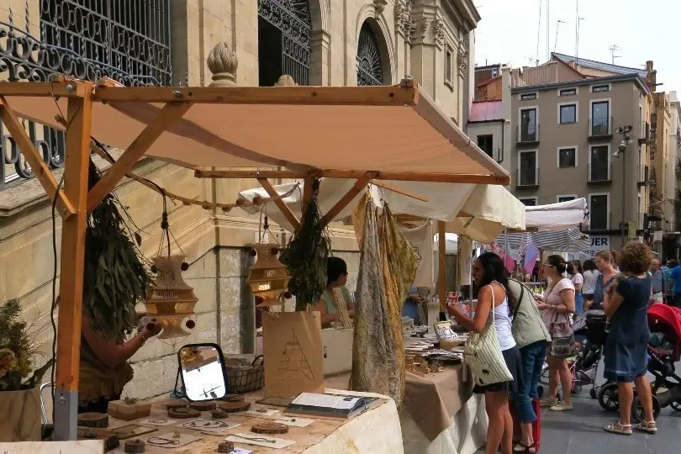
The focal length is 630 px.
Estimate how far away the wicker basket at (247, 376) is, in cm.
393.2
